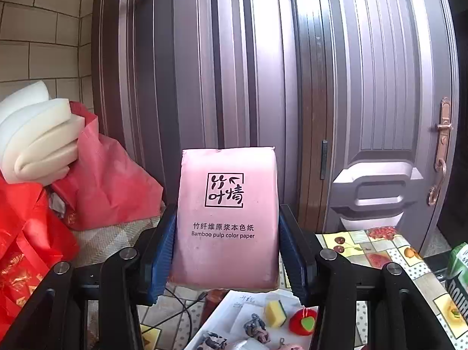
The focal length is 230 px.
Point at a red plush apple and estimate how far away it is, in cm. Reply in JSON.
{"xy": [303, 321], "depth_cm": 36.9}
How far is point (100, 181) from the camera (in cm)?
52.4
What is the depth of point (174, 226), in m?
0.100
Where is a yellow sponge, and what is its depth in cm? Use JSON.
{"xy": [275, 313], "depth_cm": 40.8}
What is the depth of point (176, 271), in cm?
9.3
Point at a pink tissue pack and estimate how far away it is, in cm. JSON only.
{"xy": [228, 210], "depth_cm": 10.3}
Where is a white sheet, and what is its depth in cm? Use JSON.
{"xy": [226, 327], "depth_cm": 41.6}
